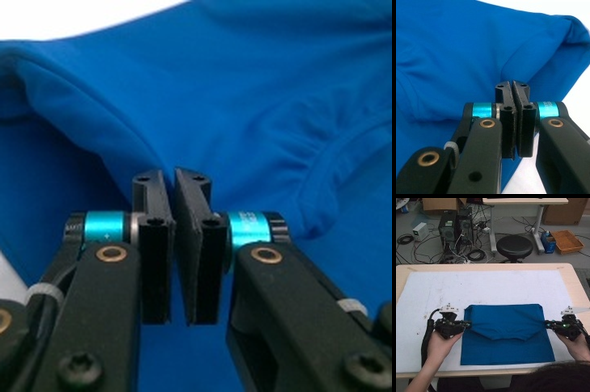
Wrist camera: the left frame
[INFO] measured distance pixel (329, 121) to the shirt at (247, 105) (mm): 59
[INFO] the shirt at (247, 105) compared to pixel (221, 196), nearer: pixel (221, 196)
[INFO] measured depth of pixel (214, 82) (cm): 23.7
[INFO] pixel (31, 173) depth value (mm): 160
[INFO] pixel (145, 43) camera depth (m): 0.232
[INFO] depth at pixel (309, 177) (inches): 8.7
